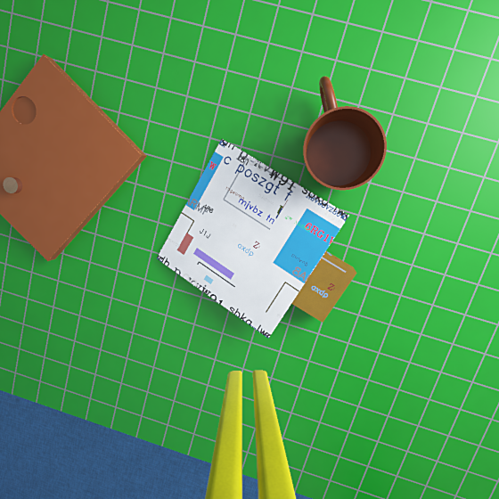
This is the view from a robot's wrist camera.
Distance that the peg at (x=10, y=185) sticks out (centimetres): 0.8
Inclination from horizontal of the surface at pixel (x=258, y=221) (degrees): 11
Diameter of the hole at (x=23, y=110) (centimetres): 3.3
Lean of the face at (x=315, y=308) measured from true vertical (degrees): 90
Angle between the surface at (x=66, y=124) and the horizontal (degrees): 0
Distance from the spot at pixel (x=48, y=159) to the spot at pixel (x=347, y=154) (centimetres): 36.6
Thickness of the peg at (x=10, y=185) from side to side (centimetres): 2.0
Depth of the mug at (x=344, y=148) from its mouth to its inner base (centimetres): 5.9
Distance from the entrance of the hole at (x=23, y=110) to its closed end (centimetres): 0.3
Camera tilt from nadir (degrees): 12
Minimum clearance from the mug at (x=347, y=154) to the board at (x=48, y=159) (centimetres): 19.4
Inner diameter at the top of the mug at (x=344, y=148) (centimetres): 7.7
